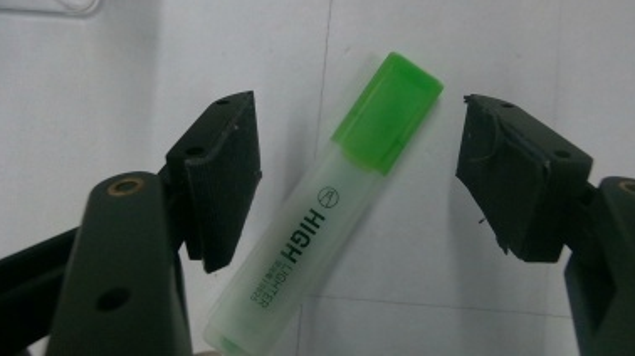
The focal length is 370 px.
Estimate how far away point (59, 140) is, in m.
0.138
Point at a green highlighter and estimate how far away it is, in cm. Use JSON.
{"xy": [284, 267], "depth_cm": 12.3}
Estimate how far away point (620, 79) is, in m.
0.144
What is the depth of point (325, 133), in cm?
14.1
